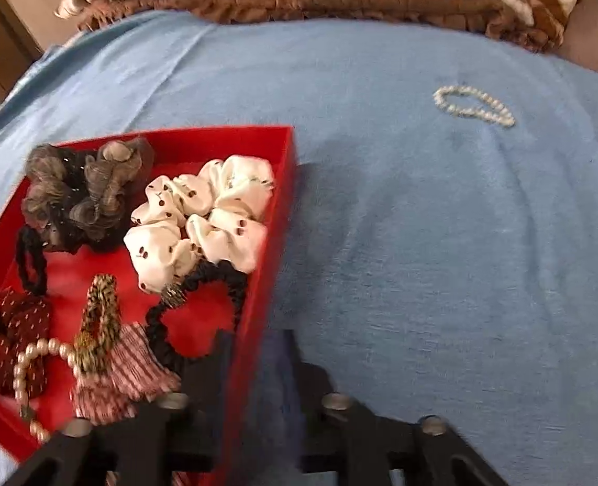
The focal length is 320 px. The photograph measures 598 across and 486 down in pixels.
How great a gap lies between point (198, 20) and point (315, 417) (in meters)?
0.493

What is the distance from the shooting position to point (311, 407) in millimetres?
75

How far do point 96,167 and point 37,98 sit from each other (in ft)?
1.391

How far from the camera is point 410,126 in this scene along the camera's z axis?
23.1 cm

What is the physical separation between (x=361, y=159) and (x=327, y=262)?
0.083 m

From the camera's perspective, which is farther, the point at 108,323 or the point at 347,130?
the point at 347,130

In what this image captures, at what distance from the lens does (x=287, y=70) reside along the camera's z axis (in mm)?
290

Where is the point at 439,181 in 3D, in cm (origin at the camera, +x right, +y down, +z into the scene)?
(9.6, -4.2, 20.3)

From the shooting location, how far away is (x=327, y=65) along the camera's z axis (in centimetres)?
28.8

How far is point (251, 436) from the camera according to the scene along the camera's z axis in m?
0.134

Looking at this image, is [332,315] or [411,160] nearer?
[332,315]

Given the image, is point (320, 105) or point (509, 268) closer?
point (509, 268)

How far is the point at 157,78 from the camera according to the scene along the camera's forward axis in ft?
1.054

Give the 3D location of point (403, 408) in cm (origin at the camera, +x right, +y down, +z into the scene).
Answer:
(5.4, 7.9, 13.8)

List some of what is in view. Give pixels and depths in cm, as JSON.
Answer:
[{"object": "blue cloth", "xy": [440, 261], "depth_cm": 17.5}]

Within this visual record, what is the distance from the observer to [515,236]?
17.7cm

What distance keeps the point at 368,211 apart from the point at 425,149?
0.074 meters

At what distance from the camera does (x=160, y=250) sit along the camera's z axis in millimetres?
137
